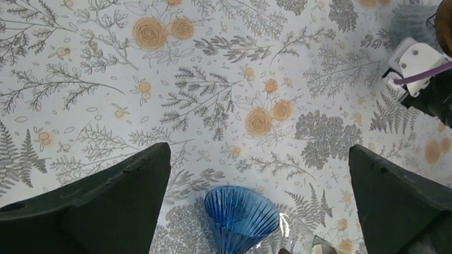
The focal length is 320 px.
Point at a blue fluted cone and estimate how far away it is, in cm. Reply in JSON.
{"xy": [240, 224], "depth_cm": 41.9}
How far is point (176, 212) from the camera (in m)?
0.396
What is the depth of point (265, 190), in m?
0.449
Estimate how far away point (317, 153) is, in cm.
48.6
